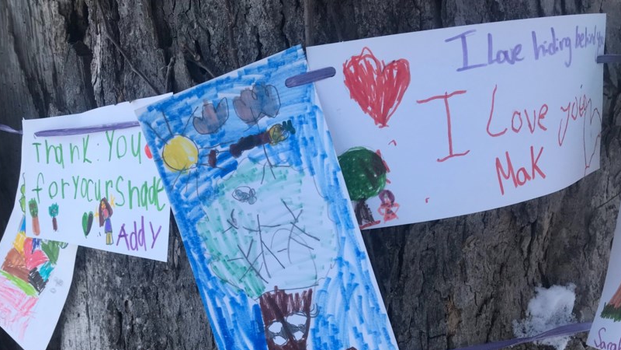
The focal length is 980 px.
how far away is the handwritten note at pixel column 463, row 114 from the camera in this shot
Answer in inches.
About 26.8 inches
